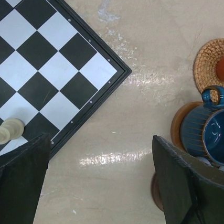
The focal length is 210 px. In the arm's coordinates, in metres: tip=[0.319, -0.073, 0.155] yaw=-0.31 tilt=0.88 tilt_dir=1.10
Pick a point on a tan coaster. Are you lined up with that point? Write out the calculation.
Tan coaster: pixel (176, 129)
Going straight down, the gripper lands at: (86, 124)
Gap right in the picture ≈ 0.134 m
Gap up in the picture ≈ -0.009 m
Picture right, in the arm's axes = (cos(yaw), sin(yaw)) = (cos(-0.31), sin(-0.31)) = (0.952, -0.305)
Picture up, in the arm's axes = (-sin(yaw), cos(yaw)) = (0.305, 0.952)
Move = gap right × picture right + gap up × picture up = 0.134 × (0.952, -0.305) + (-0.009) × (0.305, 0.952) = (0.125, -0.049) m
Goal = tip + move = (0.319, -0.073) + (0.125, -0.049) = (0.444, -0.122) m
Length of the move = √(0.125² + (-0.049)²) = 0.134 m
Lined up (within 0.02 m)? 0.134 ≥ 0.02, so no
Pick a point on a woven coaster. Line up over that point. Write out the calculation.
Woven coaster: pixel (207, 68)
Going straight down, the gripper lands at: (86, 124)
Gap right in the picture ≈ 0.188 m
Gap up in the picture ≈ 0.085 m
Picture right, in the arm's axes = (cos(yaw), sin(yaw)) = (cos(-0.31), sin(-0.31)) = (0.952, -0.305)
Picture up, in the arm's axes = (-sin(yaw), cos(yaw)) = (0.305, 0.952)
Move = gap right × picture right + gap up × picture up = 0.188 × (0.952, -0.305) + 0.085 × (0.305, 0.952) = (0.205, 0.024) m
Goal = tip + move = (0.319, -0.073) + (0.205, 0.024) = (0.524, -0.049) m
Length of the move = √(0.205² + 0.024²) = 0.206 m
Lined up before the move (within 0.02 m)? 0.206 ≥ 0.02, so no
